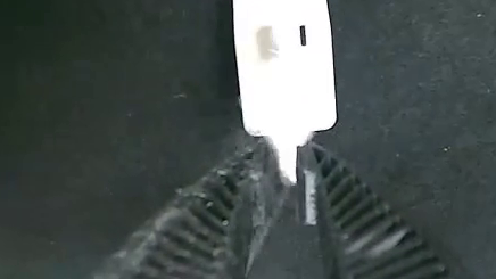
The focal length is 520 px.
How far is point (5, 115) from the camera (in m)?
0.171
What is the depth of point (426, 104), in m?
0.189
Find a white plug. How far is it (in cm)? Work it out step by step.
Location: (283, 59)
Edges: (237, 67), (333, 60)
Span in pixels = √((333 − 237)² + (67 − 60)²) = 96 px
True span ≈ 2.9 cm
Distance = focal length × true span ÷ span in pixels = 520 × 2.9 ÷ 96 = 15.7 cm
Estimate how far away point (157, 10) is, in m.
0.166
